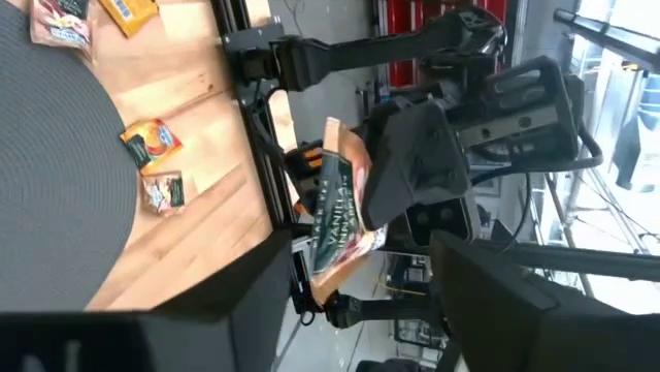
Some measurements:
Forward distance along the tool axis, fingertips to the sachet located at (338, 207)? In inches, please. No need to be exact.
About 1 inch.
